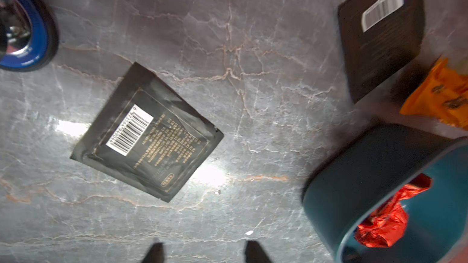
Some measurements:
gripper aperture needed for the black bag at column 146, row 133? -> Around 8.8 cm
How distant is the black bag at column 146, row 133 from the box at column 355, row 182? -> Around 19.6 cm
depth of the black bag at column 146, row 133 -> Around 15.7 cm
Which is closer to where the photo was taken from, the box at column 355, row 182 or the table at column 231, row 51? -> The table
